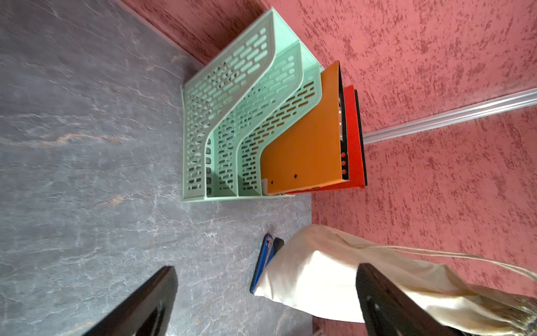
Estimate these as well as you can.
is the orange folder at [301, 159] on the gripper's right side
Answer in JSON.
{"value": true}
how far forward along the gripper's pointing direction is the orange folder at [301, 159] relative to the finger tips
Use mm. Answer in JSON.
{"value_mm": 306}
